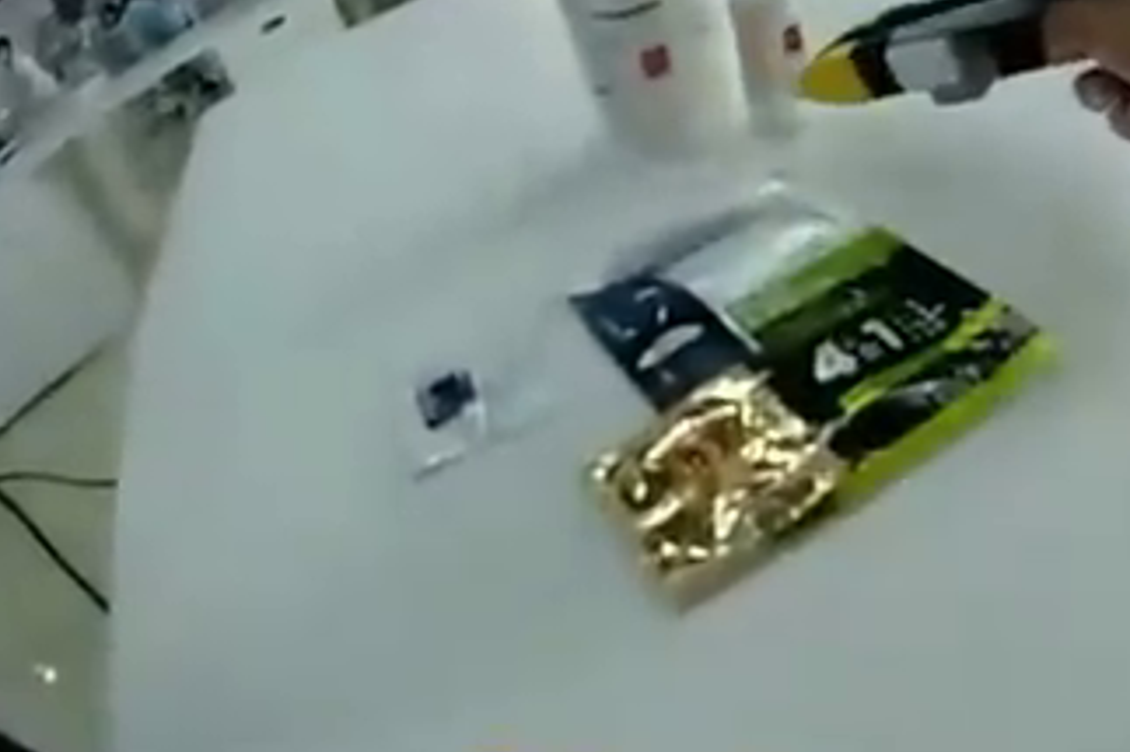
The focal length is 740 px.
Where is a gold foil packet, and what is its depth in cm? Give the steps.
Position in the image: (729, 473)
Edge pixels: (636, 541), (807, 420)
Size in the image = sqrt((807 - 636)^2 + (541 - 420)^2) = 209 px
Real size ≈ 6.2 cm
Distance = focal length * real size / size in the image = 740 * 6.2 / 209 = 22.0 cm
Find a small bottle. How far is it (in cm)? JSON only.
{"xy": [767, 26], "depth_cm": 31.0}
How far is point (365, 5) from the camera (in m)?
2.516
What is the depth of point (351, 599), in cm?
21.9
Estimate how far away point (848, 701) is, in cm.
16.6
